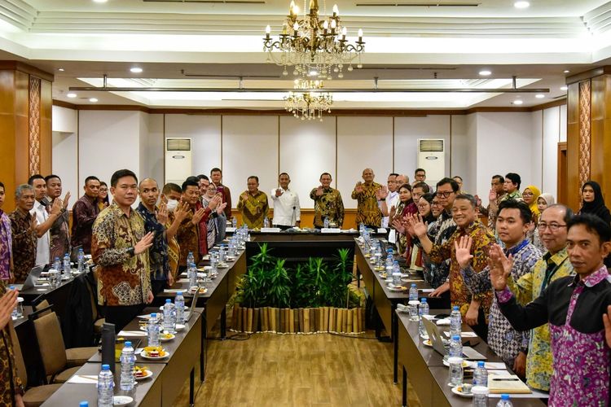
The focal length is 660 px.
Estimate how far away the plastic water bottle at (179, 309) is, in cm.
439.8
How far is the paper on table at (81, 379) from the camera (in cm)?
326.2
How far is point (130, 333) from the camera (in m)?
4.055
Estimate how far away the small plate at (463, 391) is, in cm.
302.0
